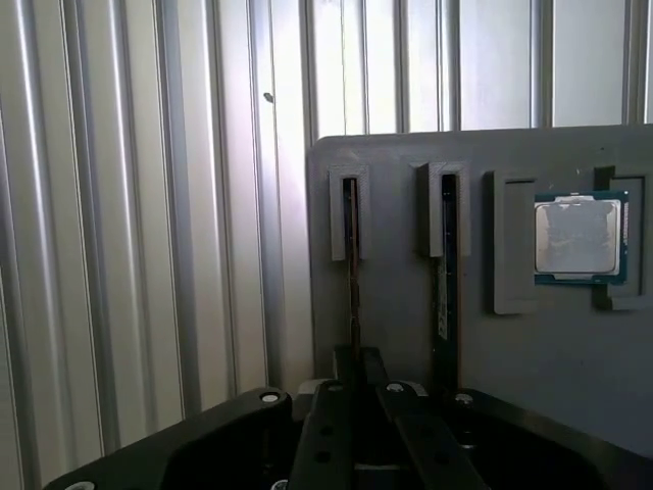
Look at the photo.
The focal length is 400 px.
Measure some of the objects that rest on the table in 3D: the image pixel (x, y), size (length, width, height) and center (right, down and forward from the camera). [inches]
gray plastic holder: [430, 176], [1.4, 0.7, 1.1], [1.8, -0.5, 6.3] in

